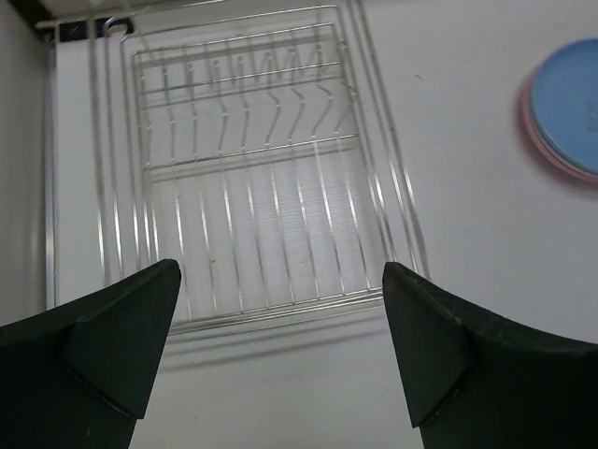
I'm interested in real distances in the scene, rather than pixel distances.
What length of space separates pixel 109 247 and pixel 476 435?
47.3 centimetres

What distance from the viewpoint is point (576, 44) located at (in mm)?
484

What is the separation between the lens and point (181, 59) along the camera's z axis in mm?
517

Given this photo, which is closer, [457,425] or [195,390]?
[457,425]

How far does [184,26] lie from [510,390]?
1.960ft

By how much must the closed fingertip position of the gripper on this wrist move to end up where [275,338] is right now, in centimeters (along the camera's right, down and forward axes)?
(-1.5, 11.5, 29.0)

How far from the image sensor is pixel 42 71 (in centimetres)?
52.5

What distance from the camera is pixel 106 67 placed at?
20.33 inches

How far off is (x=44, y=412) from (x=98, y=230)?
1.458 feet

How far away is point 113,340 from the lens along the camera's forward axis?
0.098m

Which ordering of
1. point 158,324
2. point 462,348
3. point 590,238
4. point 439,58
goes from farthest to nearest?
point 439,58 > point 590,238 > point 158,324 > point 462,348

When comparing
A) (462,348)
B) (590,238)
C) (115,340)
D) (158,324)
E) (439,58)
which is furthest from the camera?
(439,58)

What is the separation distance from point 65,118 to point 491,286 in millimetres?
604

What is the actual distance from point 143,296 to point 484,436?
0.099m

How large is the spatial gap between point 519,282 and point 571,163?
16.5 centimetres

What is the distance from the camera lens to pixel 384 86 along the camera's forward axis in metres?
0.508

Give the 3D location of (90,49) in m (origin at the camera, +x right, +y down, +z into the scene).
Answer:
(-0.291, -0.258, 0.524)

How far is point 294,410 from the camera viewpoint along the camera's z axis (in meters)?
0.422

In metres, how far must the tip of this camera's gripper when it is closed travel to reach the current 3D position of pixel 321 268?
0.311

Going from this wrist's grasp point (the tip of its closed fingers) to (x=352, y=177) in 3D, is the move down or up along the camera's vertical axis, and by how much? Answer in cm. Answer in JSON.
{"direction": "up", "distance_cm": 8.3}

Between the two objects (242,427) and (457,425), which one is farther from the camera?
(242,427)

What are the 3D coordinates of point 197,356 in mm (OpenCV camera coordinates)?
(-112, 153, 436)

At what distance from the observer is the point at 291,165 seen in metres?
0.484

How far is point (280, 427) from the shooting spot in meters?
0.418

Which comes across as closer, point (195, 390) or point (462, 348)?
point (462, 348)

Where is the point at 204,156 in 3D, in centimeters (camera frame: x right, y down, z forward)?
(-11.6, -9.5, 48.7)

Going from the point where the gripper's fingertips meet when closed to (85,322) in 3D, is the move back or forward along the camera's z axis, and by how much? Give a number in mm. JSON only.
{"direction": "back", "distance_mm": 64}
